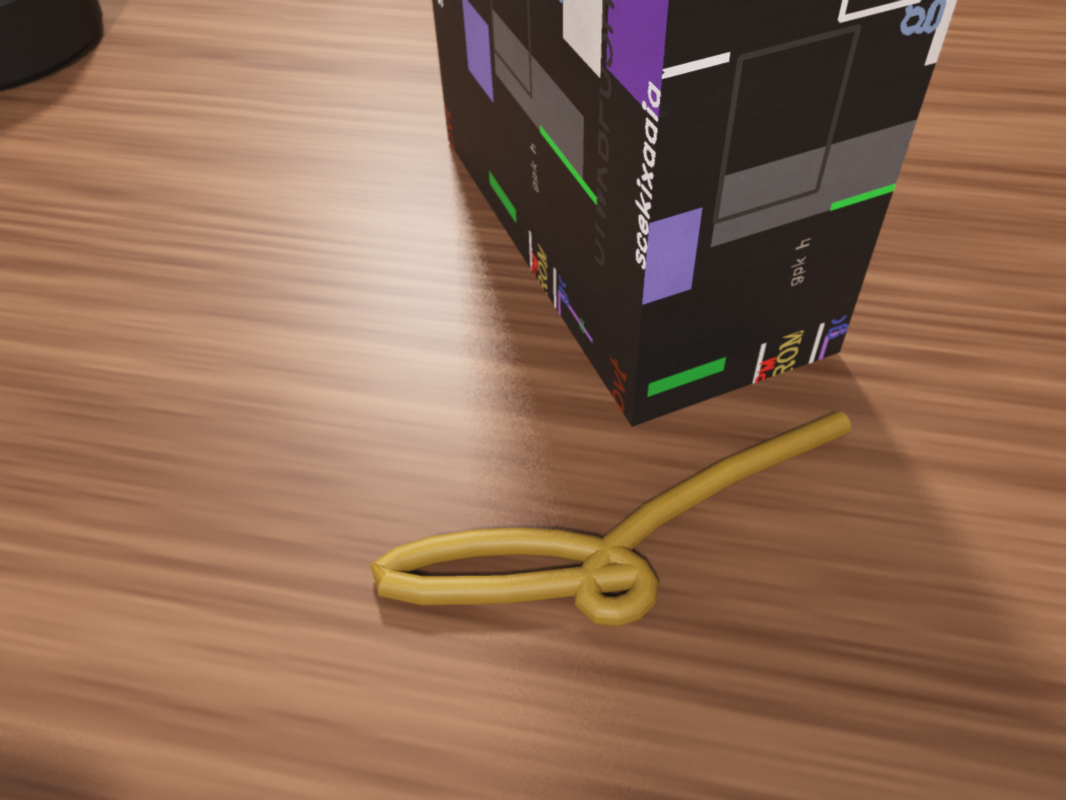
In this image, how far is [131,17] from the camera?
38.7 cm

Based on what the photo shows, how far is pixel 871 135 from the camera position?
0.190 metres

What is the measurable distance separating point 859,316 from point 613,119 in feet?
0.367

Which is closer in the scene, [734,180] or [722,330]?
[734,180]

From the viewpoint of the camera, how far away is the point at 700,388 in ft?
0.761

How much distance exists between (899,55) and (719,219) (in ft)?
0.150

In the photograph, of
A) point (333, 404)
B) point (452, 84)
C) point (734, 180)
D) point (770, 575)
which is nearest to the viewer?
point (734, 180)

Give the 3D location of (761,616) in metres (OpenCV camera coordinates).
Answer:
(0.050, 0.047, 0.197)

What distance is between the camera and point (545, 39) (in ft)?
0.665

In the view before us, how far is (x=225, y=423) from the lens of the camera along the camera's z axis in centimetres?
23.8

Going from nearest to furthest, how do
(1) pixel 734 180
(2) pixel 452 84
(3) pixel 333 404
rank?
(1) pixel 734 180 < (3) pixel 333 404 < (2) pixel 452 84

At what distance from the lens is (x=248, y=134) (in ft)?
1.069

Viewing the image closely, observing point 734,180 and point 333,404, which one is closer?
point 734,180

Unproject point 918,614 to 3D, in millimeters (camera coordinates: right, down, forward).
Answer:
(84, 47, 196)

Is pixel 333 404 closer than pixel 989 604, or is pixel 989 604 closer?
pixel 989 604

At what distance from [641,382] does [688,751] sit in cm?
8.5

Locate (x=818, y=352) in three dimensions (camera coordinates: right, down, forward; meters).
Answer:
(0.077, -0.013, 0.242)

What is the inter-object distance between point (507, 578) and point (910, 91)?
133mm

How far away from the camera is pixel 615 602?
0.194 metres

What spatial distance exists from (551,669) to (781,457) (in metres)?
0.077

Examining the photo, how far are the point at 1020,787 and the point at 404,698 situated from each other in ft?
0.399

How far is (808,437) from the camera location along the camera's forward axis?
221mm

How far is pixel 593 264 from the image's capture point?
22.0 centimetres
